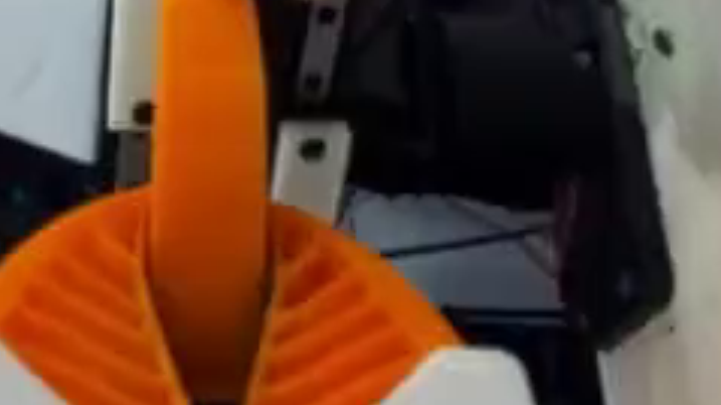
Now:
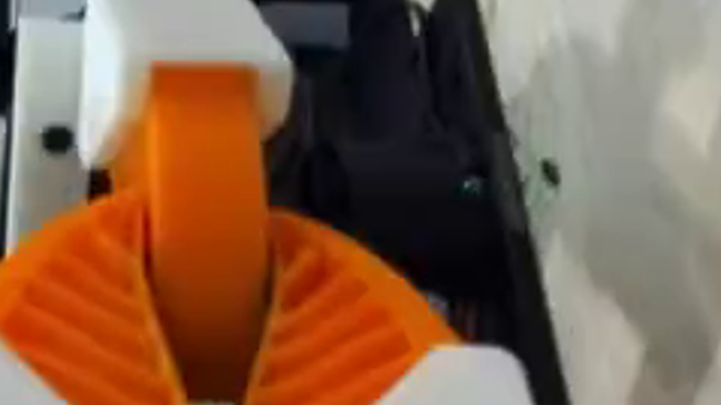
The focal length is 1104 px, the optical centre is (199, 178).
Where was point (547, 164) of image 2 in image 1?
[660, 35]
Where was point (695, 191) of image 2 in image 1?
out of view
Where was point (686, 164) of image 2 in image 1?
out of view
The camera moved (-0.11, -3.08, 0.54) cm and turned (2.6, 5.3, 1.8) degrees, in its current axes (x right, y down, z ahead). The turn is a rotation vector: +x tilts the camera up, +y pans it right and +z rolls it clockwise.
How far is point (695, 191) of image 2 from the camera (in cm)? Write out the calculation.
Match in image 1: out of view, so can't triangulate
Depth ≈ 32.5 cm
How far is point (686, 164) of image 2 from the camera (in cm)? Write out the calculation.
Match in image 1: out of view, so can't triangulate
Depth ≈ 32.8 cm
